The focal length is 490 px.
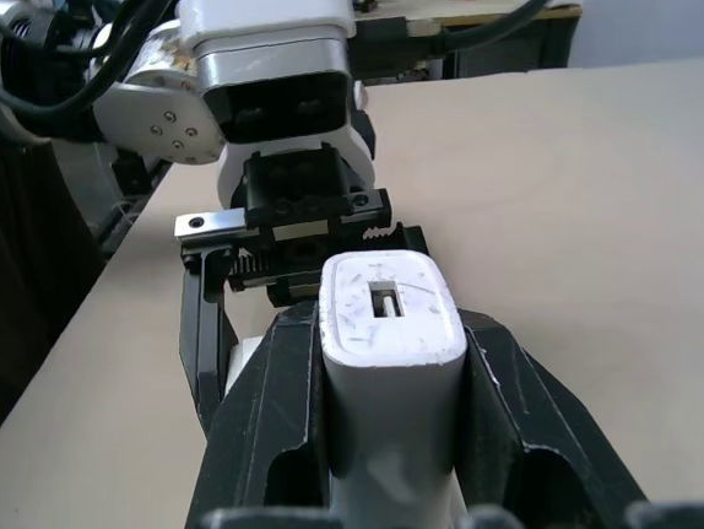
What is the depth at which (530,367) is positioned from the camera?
7.0cm

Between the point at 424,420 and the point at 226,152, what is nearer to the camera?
the point at 424,420

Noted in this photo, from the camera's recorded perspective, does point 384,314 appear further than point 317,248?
No

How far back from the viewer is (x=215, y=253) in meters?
0.162

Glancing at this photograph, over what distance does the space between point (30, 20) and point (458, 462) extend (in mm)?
260

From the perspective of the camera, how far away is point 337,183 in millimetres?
173

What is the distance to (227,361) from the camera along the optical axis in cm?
14.1

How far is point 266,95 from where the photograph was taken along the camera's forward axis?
0.450ft

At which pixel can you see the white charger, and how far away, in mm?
(396, 398), 71 mm

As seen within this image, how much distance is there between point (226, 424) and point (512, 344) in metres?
0.044

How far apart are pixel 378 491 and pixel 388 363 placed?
0.091 feet

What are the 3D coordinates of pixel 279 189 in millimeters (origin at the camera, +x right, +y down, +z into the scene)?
(-25, -26, 168)

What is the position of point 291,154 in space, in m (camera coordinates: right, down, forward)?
(-0.023, -0.041, 0.179)

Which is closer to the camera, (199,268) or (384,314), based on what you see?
(384,314)

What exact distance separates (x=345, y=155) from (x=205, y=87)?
78 mm

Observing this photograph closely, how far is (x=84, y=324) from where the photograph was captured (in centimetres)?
23.1

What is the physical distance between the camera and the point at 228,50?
12.5cm

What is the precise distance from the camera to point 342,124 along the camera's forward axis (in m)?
0.170
